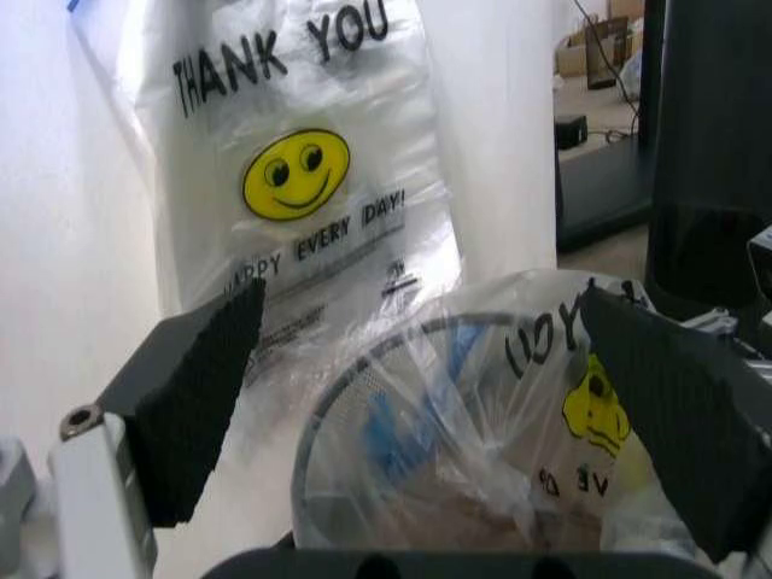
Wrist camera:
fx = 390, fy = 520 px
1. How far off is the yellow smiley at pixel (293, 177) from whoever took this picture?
14.9 inches
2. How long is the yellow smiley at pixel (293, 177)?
4.2 inches
